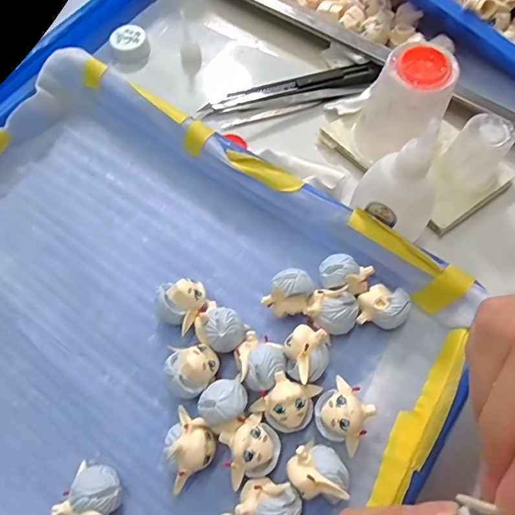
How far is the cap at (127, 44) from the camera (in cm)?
33.3
